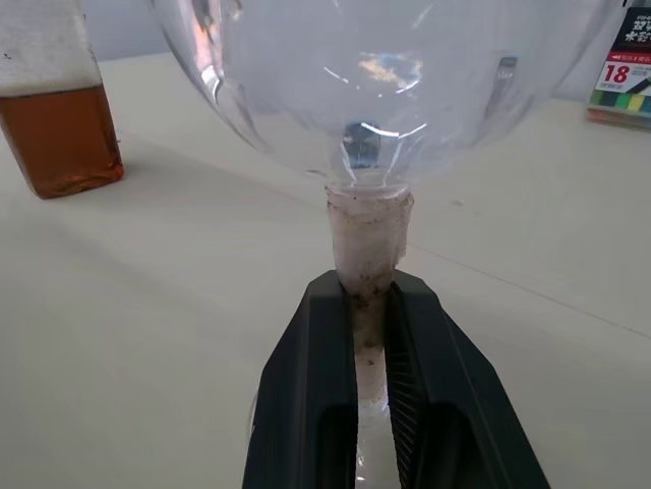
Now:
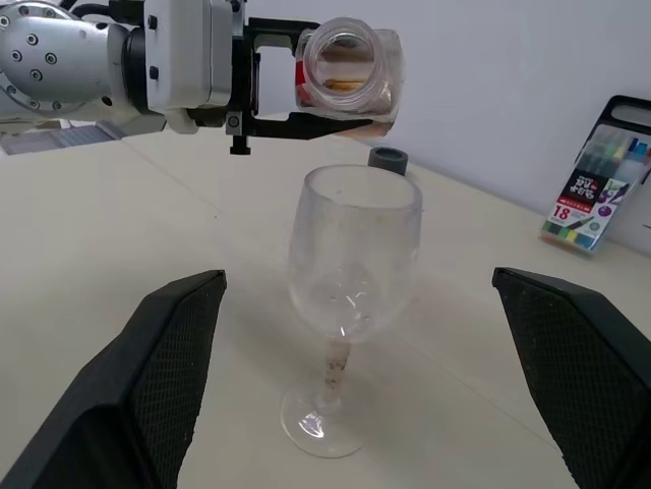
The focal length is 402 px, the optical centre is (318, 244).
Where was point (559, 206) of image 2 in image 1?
[613, 65]
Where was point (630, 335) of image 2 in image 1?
on the gripper
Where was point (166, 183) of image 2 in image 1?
hidden
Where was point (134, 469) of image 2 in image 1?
on the gripper
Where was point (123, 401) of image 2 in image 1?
on the gripper
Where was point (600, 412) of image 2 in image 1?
on the gripper
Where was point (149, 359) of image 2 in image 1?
on the gripper
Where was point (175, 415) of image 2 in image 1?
on the gripper
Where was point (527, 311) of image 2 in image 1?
on the gripper
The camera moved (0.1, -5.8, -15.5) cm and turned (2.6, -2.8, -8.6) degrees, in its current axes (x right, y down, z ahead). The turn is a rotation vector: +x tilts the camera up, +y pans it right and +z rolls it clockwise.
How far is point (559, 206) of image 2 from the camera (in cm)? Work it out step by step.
Same point in image 1: (613, 65)
Lens distortion: small
Corrected for the turn = (613, 65) rotated by (-2.6, 2.8, 8.6) degrees = (662, 128)
Disparity in x = 662 − 559 = 103 px
Pixels from centre = 662 − 318 = 344 px
Depth = (focal length × move right − pixels from centre × move ahead) ÷ disparity = (402 × 0.1 − 344 × (-15.5)) ÷ 103 = (40.2 − (-5332)) ÷ 103 = 5372.2 ÷ 103 = 52.2 cm
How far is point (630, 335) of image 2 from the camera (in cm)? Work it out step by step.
Same point in image 1: it moves with the camera, so can't triangulate
Depth by eye ≈ 6.6 cm
